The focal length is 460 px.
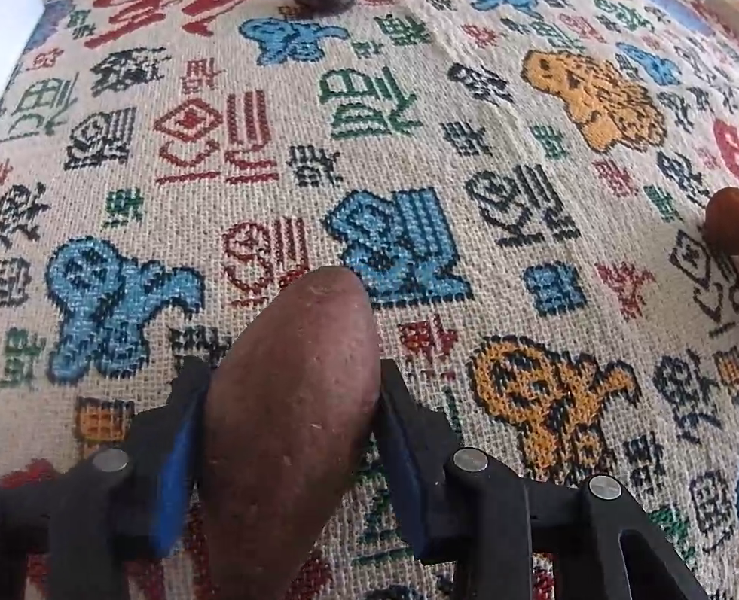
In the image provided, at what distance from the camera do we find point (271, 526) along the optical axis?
83 mm

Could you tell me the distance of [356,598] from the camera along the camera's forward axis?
104 millimetres

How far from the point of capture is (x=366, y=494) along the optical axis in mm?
118

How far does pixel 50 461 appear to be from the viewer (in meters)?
0.11

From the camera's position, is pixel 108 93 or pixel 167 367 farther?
pixel 108 93

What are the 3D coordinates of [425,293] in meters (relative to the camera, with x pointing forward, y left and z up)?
(0.151, -0.018, 0.002)

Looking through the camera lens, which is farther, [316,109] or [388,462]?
[316,109]

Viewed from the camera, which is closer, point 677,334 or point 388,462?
point 388,462

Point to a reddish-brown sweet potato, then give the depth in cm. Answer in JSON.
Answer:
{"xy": [292, 431], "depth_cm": 8.8}

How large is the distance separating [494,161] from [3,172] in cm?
22.3

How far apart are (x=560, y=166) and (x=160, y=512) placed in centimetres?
19.6

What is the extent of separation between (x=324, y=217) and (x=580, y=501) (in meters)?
0.12

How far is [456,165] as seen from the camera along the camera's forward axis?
0.596 ft

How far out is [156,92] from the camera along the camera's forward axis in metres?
0.19

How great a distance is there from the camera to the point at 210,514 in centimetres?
8.6

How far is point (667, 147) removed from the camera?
211 mm

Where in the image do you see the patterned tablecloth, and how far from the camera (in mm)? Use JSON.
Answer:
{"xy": [367, 115], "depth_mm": 193}

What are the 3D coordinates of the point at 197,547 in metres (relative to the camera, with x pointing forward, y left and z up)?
(0.105, 0.042, -0.067)

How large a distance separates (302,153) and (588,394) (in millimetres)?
139
